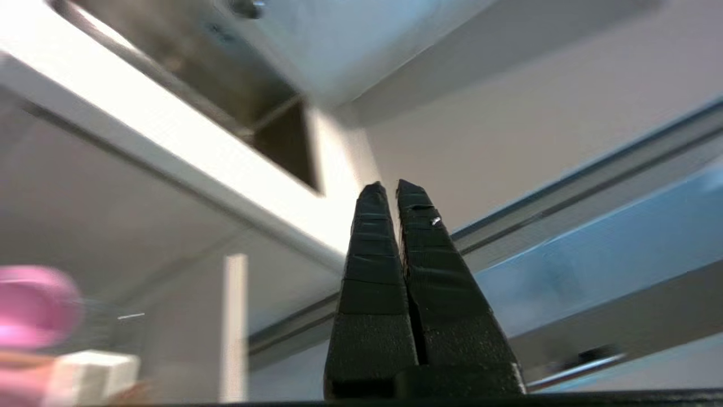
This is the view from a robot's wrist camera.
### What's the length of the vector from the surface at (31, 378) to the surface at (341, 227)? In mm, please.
502 millimeters

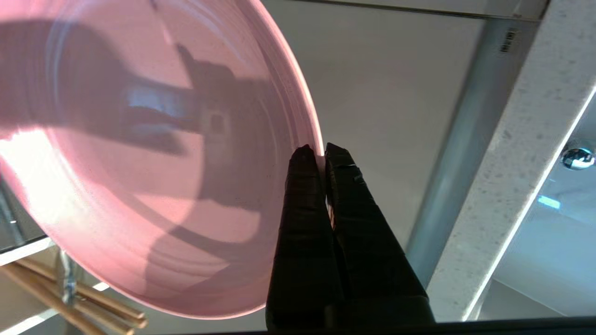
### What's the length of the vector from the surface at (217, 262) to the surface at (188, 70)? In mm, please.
123 millimeters

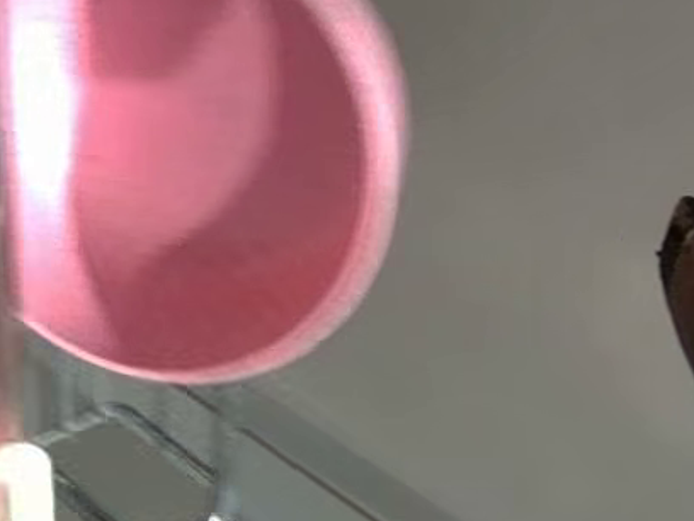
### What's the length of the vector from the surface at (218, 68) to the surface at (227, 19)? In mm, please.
14 millimeters

